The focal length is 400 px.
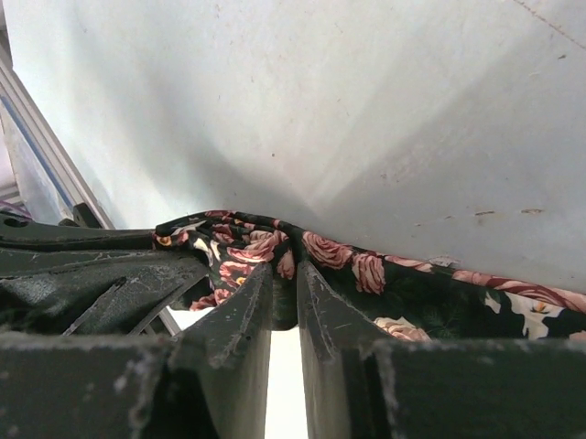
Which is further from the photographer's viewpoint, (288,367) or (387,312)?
(288,367)

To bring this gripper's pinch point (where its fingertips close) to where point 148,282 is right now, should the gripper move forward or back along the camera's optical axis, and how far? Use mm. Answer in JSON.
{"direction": "forward", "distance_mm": 25}

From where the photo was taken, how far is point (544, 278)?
0.328ft

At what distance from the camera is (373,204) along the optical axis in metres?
0.130

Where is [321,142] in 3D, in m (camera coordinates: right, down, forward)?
(0.010, -0.026, 0.134)

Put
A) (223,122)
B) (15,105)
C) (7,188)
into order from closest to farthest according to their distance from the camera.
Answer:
(223,122), (15,105), (7,188)

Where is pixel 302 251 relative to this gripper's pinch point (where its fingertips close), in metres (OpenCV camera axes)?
(0.007, -0.006, 0.001)

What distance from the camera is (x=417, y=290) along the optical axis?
11.8 centimetres

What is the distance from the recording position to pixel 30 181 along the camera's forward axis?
500 mm

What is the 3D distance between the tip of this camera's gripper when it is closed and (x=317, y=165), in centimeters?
4.0

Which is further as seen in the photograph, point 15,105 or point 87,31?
point 15,105

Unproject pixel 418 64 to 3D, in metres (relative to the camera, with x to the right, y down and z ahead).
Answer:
(0.032, -0.040, 0.102)

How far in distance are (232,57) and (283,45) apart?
2.8 cm

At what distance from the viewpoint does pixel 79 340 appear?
0.035 m

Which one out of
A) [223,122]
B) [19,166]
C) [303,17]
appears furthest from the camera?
[19,166]

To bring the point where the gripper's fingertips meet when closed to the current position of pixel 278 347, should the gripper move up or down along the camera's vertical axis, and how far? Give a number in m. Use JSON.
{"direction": "down", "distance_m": 0.051}

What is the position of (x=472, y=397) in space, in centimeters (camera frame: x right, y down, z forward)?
(1.4, 1.4, 3.2)

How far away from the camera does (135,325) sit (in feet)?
0.595

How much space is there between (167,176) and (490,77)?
179 mm

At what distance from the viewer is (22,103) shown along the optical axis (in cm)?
39.5

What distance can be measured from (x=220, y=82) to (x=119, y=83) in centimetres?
9.6

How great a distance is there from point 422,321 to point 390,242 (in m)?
0.027

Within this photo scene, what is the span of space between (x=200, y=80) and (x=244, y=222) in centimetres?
6.4

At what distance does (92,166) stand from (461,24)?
29.9 cm

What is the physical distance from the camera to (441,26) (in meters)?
0.094

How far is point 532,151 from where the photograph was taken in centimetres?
9.1

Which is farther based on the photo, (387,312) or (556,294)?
(387,312)
